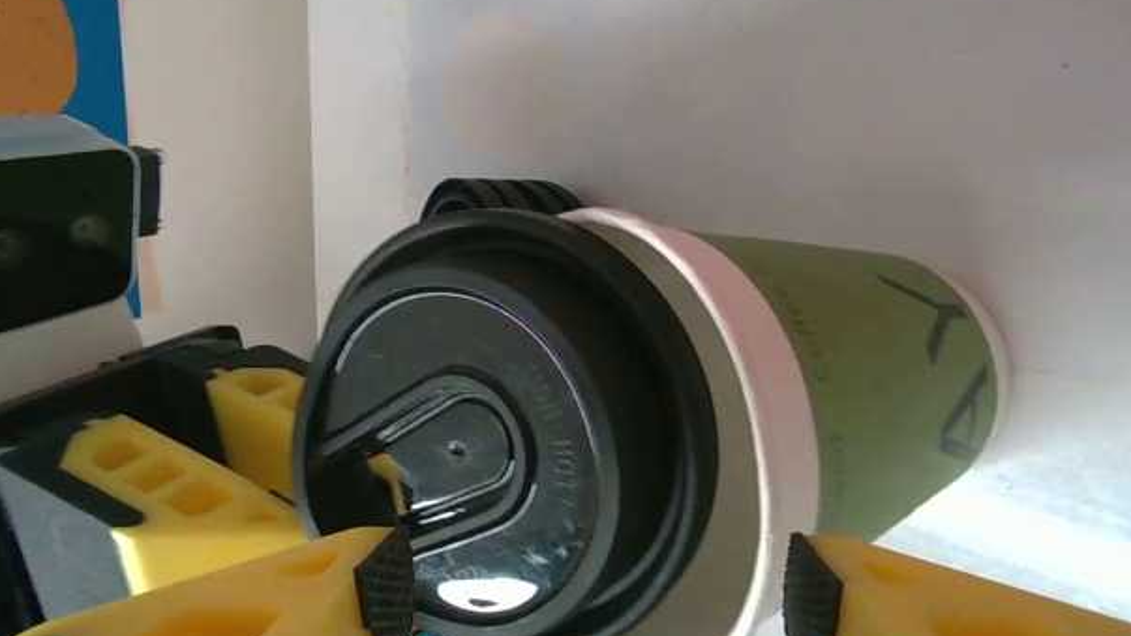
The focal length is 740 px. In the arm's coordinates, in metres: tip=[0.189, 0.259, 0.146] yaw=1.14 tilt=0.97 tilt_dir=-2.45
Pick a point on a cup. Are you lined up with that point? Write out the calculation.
Cup: pixel (839, 359)
Spot straight below the gripper: (788, 501)
Gap right in the picture ≈ -0.005 m (measured in the arm's xy plane; from this camera angle, the point appears right of the landing spot)
Gap up in the picture ≈ 0.020 m
Picture right, in the arm's axes = (cos(yaw), sin(yaw)) = (cos(1.14), sin(1.14)) = (0.418, 0.909)
Picture up, in the arm's axes = (-sin(yaw), cos(yaw)) = (-0.909, 0.418)
Move = gap right * picture right + gap up * picture up = -0.005 * (0.418, 0.909) + 0.020 * (-0.909, 0.418) = (-0.020, 0.004) m
New position = tip + move = (0.189, 0.259) + (-0.020, 0.004) = (0.169, 0.263) m
Length of the move = sqrt((-0.020)^2 + 0.004^2) = 0.02040 m
Lined up (within 0.02 m)? 0.02040 >= 0.02, so no
